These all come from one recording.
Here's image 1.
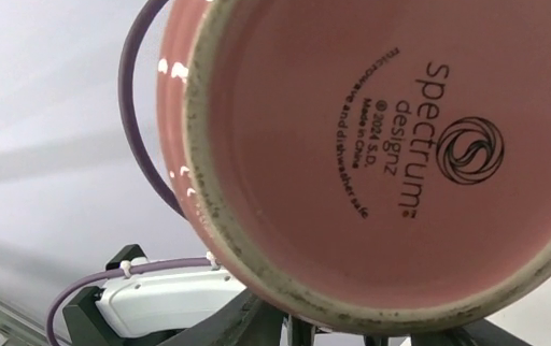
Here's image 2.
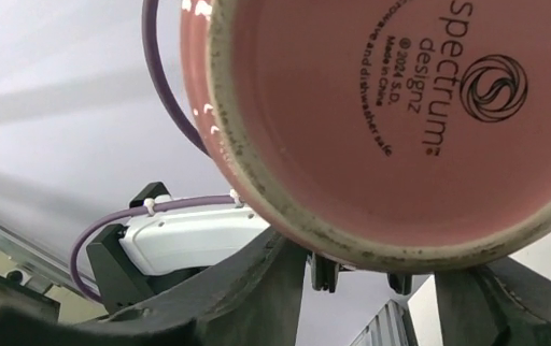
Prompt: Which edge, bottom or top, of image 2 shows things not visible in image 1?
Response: Bottom

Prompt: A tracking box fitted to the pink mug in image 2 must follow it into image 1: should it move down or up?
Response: Down

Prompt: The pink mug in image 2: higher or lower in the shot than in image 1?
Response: Higher

